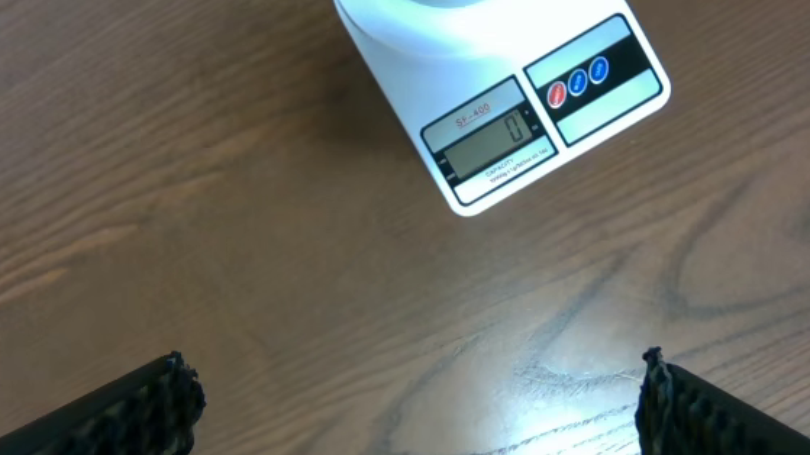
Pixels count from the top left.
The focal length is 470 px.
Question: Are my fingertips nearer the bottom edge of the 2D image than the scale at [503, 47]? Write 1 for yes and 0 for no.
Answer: 1

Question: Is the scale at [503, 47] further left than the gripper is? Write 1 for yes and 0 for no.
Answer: 0

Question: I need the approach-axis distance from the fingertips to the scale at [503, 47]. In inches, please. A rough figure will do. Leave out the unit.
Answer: 9

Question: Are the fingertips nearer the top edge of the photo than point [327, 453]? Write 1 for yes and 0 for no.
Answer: 1

